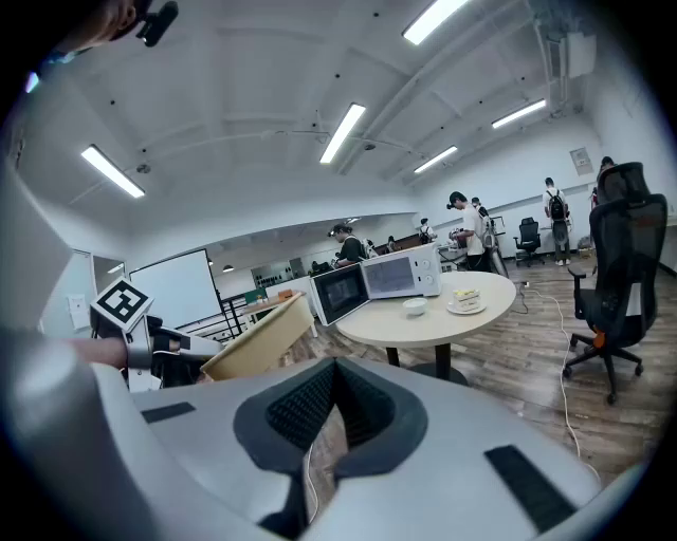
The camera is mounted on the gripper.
Question: Which has the larger distance to the camera, the tub seen at (259, 343) or the spot at (308, 153)?
Answer: spot at (308, 153)

Question: distance from the tub seen at (259, 343) to the spot at (308, 153)? (in metres) Number only.
Answer: 3.91

Question: what is distance of the spot at (373, 322) to the camera
(in metres) Number only.
Answer: 0.66

